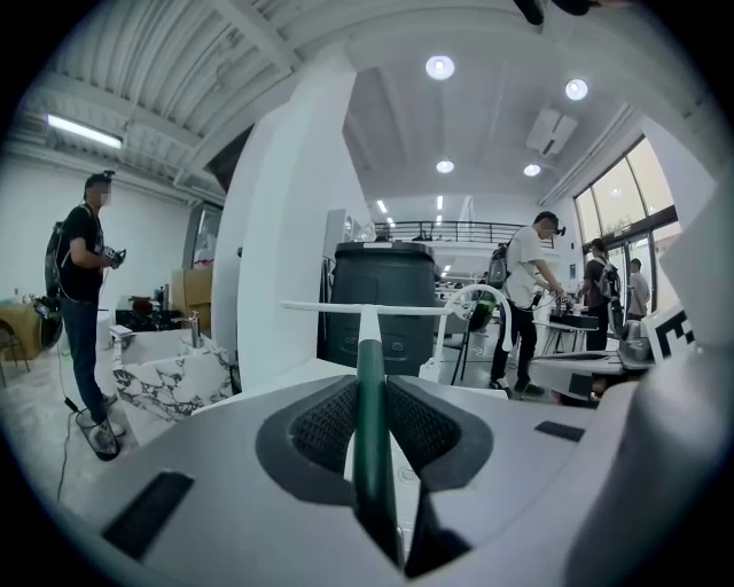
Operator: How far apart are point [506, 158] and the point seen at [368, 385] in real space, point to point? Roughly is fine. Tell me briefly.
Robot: My estimate is 683 cm.
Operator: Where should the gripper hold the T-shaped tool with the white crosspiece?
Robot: By its dark green handle
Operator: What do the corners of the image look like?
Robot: Dark and rounded off
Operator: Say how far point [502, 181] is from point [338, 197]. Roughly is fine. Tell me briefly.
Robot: Around 567 cm, point to point.
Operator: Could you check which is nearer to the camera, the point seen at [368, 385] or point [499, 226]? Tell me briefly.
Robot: The point seen at [368, 385] is closer to the camera.
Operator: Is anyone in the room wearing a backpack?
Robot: Yes, more than one person is
